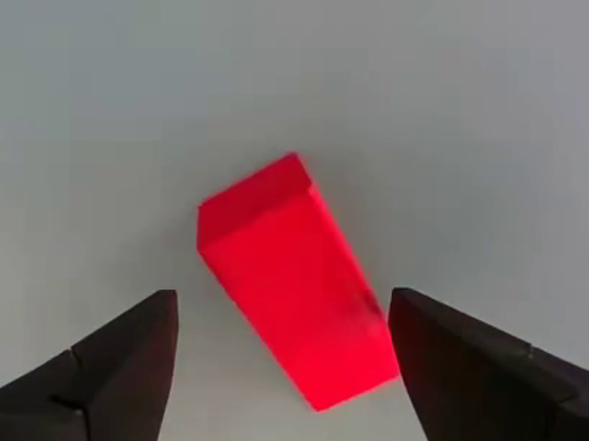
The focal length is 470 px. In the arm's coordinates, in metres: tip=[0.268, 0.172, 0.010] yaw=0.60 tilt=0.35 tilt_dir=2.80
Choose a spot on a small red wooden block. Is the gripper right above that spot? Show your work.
Small red wooden block: at (295, 284)
Where the gripper would land: (296, 315)
Gap right in the picture ≈ -0.001 m
Gap up in the picture ≈ 0.008 m
Picture right, in the arm's axes = (cos(yaw), sin(yaw)) = (cos(0.60), sin(0.60)) = (0.825, 0.565)
Picture up, in the arm's axes = (-sin(yaw), cos(yaw)) = (-0.565, 0.825)
Move = gap right × picture right + gap up × picture up = -0.001 × (0.825, 0.565) + 0.008 × (-0.565, 0.825) = (-0.005, 0.006) m
Target = tip + move = (0.268, 0.172) + (-0.005, 0.006) = (0.263, 0.178) m
Length of the move = √((-0.005)² + 0.006²) = 0.008 m
Lined up (within 0.02 m)? 0.008 < 0.02, so yes
